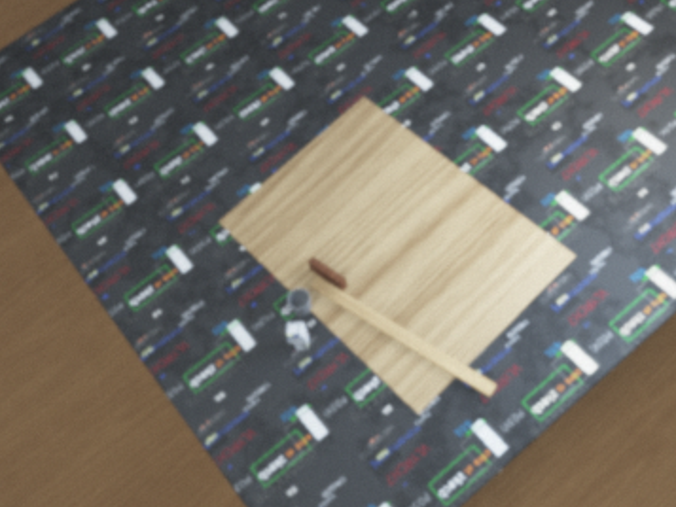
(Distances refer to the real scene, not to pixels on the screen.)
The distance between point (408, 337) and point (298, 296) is 6.2 inches.
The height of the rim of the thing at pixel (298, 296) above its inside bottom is 1.2 inches.
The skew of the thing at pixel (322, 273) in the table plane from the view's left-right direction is 37°.
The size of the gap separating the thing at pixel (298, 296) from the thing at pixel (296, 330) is 1.0 inches.
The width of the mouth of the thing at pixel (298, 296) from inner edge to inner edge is 1.1 inches.
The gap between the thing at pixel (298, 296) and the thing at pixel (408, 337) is 0.7 inches.
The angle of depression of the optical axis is 64°.
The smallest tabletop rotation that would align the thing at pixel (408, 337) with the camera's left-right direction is 35°.
